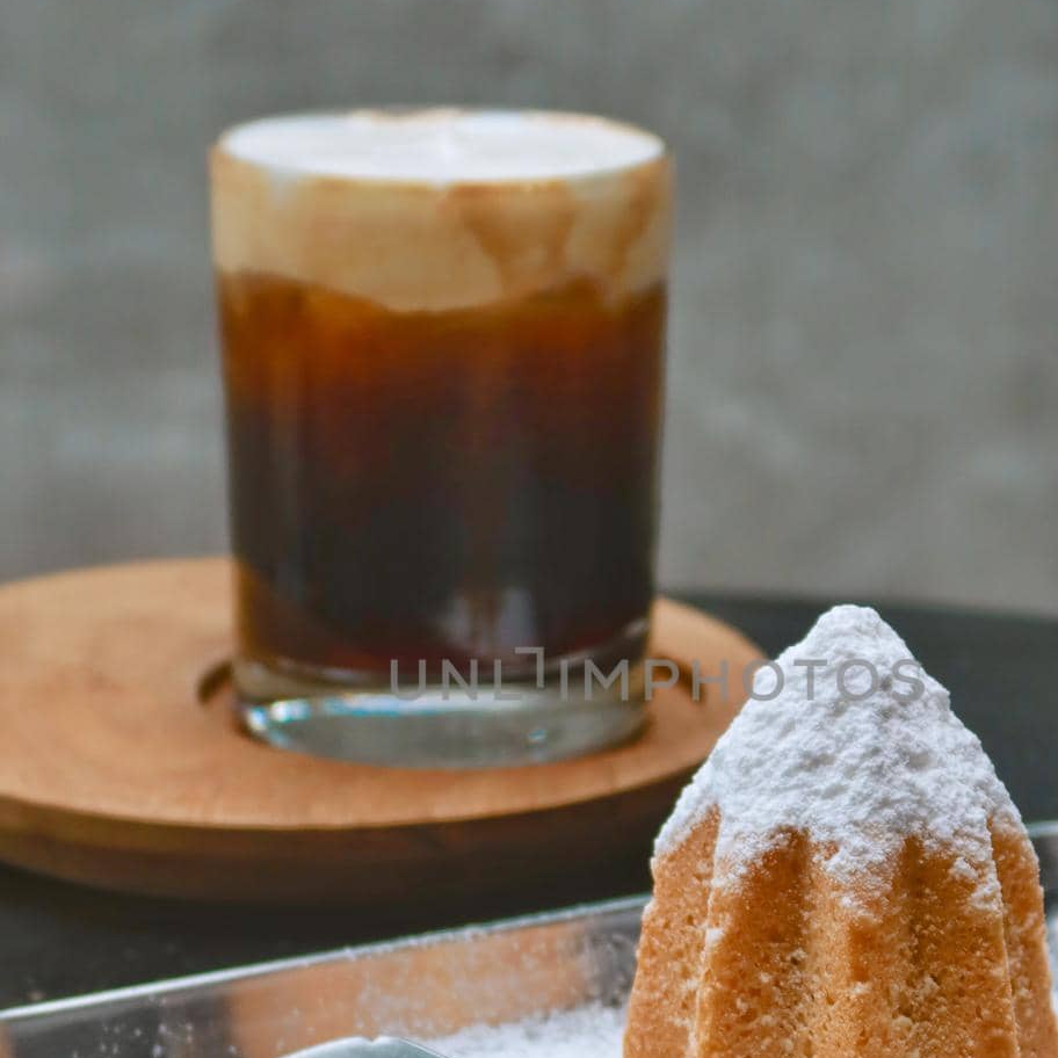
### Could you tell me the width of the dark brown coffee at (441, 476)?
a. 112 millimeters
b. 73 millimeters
b.

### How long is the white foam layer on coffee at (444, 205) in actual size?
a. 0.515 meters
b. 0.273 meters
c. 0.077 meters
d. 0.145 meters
c.

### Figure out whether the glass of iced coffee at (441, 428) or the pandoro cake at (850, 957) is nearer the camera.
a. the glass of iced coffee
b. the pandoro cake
b.

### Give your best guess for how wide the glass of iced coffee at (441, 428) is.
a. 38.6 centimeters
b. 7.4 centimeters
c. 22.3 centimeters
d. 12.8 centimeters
b.

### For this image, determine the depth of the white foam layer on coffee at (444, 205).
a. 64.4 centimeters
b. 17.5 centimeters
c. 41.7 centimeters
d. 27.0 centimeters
a.

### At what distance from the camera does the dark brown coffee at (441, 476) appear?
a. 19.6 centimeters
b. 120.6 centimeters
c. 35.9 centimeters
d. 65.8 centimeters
d.

